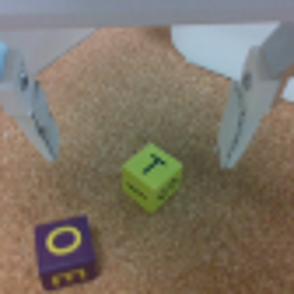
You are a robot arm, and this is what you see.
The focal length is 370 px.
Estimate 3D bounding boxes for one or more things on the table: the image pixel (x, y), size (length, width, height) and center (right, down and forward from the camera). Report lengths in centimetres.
- yellow-green letter cube: [148, 176]; [3.6, 3.5, 3.5]; [0.4, 2.6, 29.6] cm

